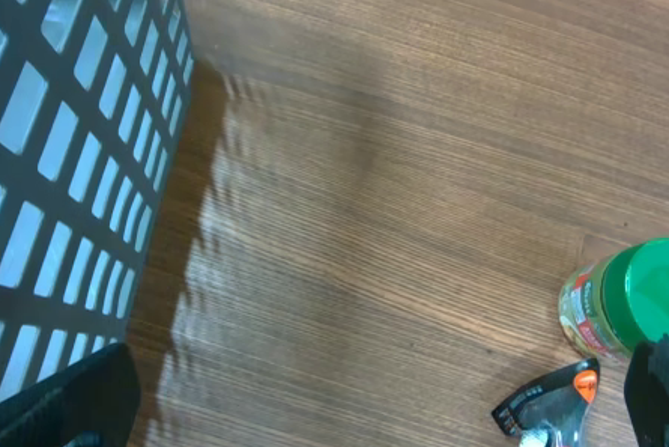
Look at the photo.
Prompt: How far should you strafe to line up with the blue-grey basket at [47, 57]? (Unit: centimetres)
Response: 10.6 to the left

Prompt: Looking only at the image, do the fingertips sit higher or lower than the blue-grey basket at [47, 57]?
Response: lower

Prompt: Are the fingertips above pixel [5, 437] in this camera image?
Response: yes

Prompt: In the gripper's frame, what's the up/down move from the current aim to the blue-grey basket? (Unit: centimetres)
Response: 4.4 up

